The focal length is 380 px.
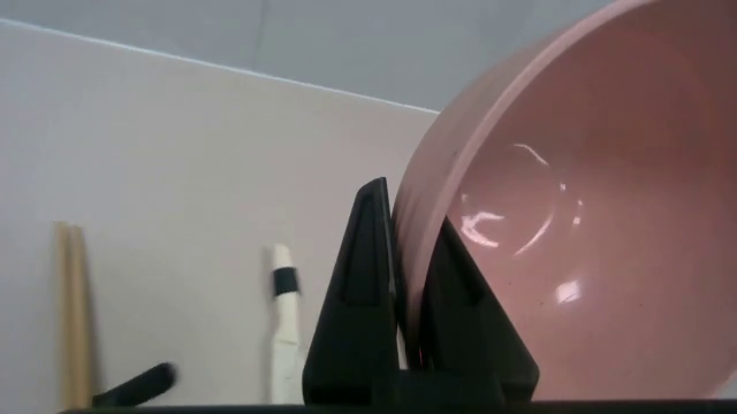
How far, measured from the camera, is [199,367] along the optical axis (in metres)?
0.277

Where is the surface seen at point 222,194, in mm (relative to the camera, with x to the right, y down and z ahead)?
(-151, -17, 394)

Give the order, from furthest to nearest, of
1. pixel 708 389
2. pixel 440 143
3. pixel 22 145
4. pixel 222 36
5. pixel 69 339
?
pixel 222 36, pixel 22 145, pixel 69 339, pixel 708 389, pixel 440 143

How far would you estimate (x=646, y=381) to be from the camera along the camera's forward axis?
138mm

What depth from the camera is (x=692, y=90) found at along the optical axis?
0.116 meters

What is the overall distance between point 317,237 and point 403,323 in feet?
1.090

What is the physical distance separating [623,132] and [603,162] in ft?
0.043

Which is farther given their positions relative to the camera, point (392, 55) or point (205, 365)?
point (392, 55)

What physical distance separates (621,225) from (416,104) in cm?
56.2

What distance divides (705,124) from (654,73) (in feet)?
0.097

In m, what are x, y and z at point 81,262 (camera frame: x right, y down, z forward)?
(-0.220, 0.040, 0.287)

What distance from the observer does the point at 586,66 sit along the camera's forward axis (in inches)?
4.40

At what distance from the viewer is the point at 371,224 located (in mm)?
96

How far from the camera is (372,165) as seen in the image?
0.538 meters

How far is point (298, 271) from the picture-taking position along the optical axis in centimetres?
36.8

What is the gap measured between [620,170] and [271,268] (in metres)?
0.293

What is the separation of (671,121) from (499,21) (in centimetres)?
53.6

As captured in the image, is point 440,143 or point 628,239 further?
point 628,239

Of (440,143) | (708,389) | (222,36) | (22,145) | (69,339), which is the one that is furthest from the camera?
(222,36)

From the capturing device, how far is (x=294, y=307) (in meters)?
0.329

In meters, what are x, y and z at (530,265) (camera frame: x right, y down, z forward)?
(0.065, 0.022, 0.150)

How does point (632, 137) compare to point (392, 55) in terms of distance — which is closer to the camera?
point (632, 137)

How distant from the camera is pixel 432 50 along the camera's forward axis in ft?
1.957
